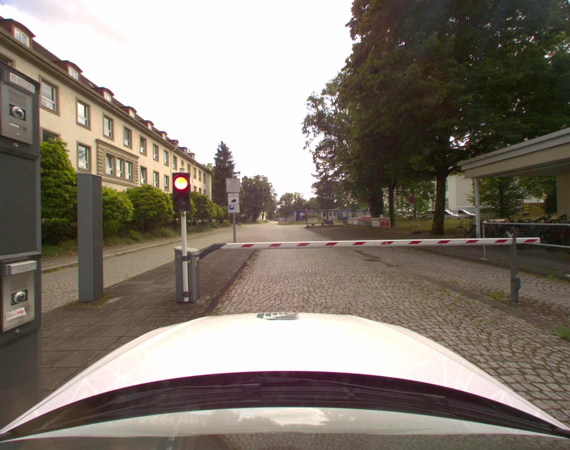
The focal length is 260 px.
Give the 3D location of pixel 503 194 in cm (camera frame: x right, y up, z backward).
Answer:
(2916, 407, -3552)

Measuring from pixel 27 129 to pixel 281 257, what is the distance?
931 cm

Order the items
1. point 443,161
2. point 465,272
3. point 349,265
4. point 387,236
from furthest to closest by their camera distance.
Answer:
point 387,236 → point 443,161 → point 349,265 → point 465,272

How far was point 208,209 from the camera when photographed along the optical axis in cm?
3217

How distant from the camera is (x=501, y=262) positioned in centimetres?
777

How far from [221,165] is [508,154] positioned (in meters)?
51.1

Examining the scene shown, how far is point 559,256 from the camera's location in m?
8.33

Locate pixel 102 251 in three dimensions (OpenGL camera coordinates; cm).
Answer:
(-997, -143, -1355)

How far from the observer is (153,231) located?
73.1 feet

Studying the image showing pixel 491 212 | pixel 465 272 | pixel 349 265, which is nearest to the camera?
pixel 465 272

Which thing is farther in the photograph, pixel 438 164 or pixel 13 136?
pixel 438 164

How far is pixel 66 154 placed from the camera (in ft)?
36.4

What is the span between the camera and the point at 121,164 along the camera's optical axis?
2449 centimetres

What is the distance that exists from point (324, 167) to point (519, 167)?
31.2 meters

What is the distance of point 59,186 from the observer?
418 inches

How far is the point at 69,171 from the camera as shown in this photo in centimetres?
1125

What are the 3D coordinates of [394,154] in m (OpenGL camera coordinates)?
(7.35, 4.74, -17.47)

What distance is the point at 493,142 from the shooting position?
1277 cm

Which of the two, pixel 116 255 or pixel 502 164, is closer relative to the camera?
pixel 502 164

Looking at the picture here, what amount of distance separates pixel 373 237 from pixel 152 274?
1473cm

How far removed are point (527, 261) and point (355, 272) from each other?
4.92 meters

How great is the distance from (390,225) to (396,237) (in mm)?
9270
